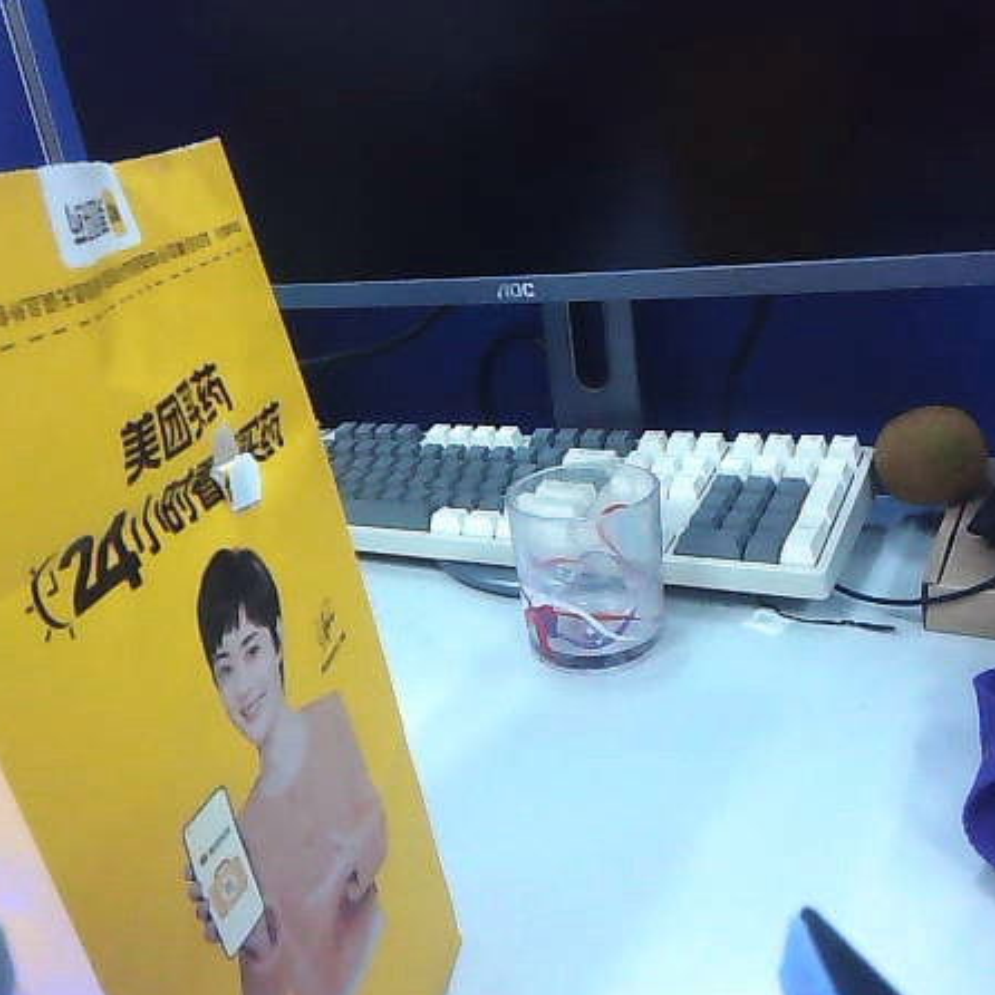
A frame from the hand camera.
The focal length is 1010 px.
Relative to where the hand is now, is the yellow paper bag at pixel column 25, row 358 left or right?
left
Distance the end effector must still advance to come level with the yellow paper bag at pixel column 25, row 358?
about 10.5 centimeters
